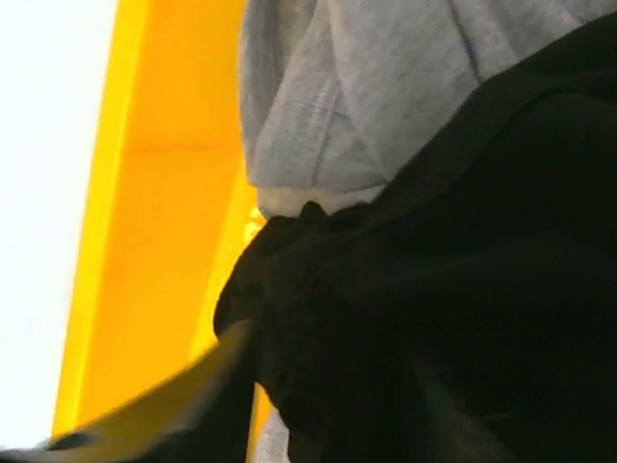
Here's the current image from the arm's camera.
Which has the lower depth value, the spot at pixel (x=183, y=68) or the spot at pixel (x=456, y=285)?
=> spot at pixel (x=456, y=285)
Which of the spot at pixel (x=143, y=19) and the spot at pixel (x=456, y=96) is at the greater distance from the camera?
=> spot at pixel (x=143, y=19)
Compute the norm of the vector from the spot at pixel (x=143, y=19) to the spot at pixel (x=183, y=68). (in millimeters) Just the number.
=> 19
